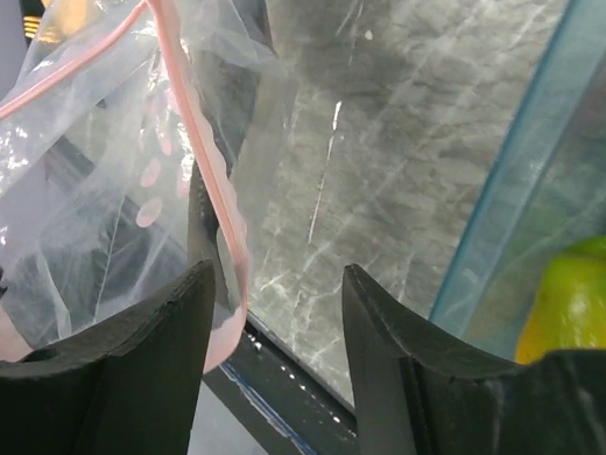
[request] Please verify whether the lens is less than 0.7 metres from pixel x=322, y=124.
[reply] yes
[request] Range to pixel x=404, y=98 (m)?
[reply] Close to 0.25 metres.
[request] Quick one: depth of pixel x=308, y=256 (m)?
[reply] 0.34 metres.
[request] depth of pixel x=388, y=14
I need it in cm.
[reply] I'd estimate 24 centimetres.
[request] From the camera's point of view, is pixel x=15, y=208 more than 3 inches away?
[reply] yes
